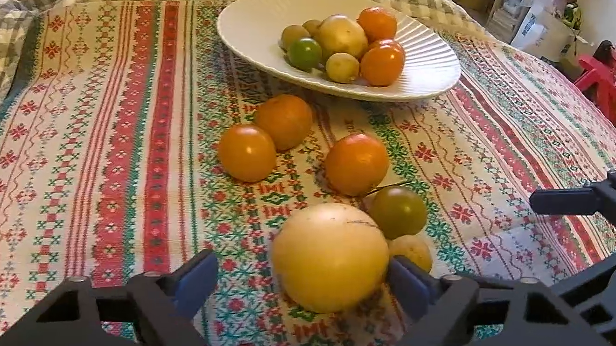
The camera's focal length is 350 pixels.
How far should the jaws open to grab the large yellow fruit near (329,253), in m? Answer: About 0.05 metres.
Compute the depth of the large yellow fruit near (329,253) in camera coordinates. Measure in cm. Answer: About 14 centimetres.
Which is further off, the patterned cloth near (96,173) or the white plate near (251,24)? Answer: The white plate.
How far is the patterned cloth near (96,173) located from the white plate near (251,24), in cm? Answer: About 19 centimetres.
